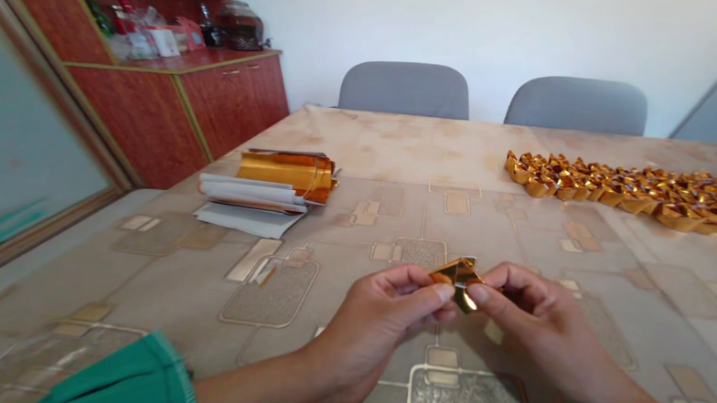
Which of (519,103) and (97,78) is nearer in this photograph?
(519,103)

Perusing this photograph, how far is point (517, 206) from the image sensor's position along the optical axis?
42.9 cm

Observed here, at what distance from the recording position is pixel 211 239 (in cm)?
39.8

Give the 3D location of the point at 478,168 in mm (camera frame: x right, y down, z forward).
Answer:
(229, -80, 521)

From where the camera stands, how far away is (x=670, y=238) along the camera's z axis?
1.209 feet

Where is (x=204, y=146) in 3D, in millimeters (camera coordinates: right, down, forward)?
(-667, -335, 1376)

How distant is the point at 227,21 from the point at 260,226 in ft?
5.67

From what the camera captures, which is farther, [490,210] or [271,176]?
[271,176]

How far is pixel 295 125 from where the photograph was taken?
2.253 ft

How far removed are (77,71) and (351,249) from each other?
58.97 inches

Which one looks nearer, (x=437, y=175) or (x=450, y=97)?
(x=437, y=175)

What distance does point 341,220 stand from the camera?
417 millimetres

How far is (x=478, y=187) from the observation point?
1.540 feet

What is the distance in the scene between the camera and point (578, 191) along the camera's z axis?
16.58 inches

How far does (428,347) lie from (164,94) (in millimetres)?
1355

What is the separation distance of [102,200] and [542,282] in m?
1.93

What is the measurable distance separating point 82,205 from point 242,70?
3.572 ft

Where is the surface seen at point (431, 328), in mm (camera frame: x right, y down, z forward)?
(69, 149, 291)

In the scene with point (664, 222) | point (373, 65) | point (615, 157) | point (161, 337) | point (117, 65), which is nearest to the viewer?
point (161, 337)

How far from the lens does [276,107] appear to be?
180.1 centimetres

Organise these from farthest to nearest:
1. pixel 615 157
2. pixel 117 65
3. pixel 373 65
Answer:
pixel 117 65
pixel 373 65
pixel 615 157

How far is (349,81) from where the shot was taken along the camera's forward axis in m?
0.78

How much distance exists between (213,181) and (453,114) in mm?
669
